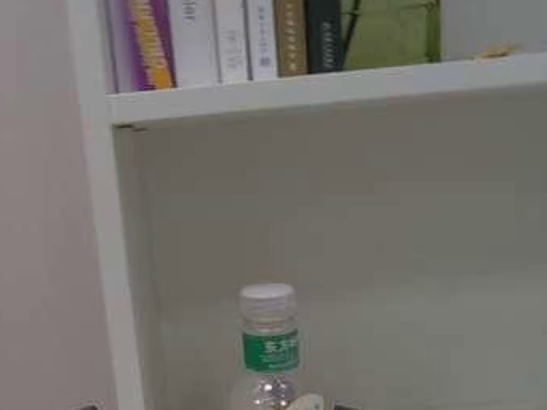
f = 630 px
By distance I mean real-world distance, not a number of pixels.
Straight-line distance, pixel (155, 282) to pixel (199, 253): 5.4 centimetres.
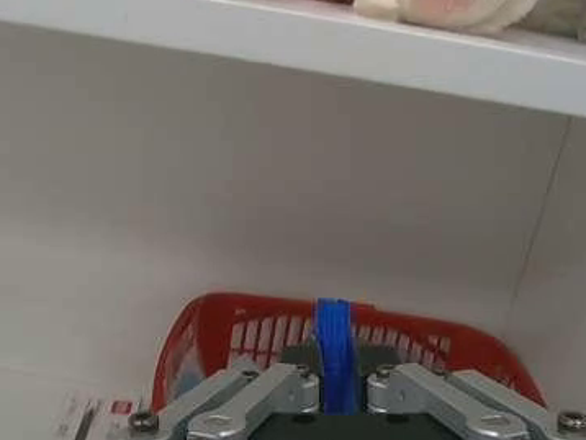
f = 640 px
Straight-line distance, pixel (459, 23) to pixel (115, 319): 39.1 centimetres.
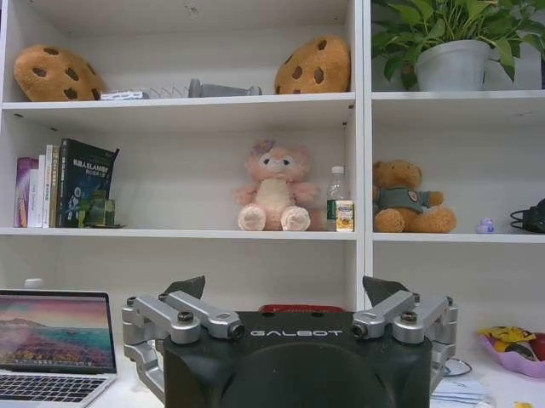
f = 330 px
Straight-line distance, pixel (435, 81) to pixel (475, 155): 31.0 centimetres.
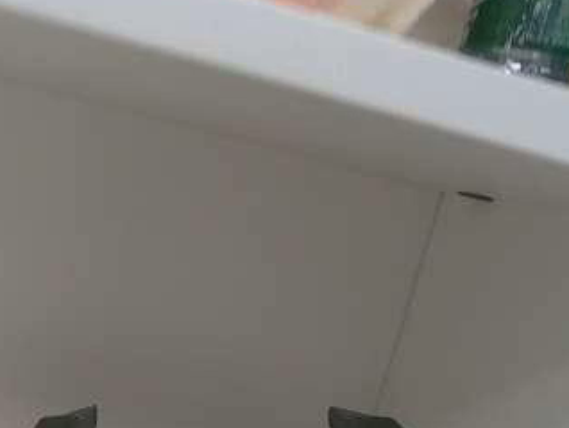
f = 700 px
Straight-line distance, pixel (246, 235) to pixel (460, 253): 12.0 centimetres.
